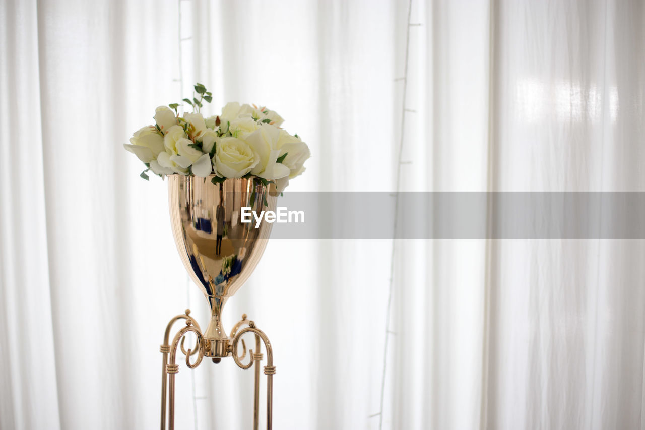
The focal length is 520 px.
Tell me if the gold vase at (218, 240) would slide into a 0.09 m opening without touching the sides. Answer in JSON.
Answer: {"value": false}
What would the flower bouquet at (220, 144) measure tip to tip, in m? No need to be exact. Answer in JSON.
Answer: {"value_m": 0.33}
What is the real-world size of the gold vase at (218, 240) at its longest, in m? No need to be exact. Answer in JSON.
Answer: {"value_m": 0.35}
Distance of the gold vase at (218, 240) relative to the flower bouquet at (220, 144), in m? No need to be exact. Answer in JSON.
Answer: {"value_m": 0.18}
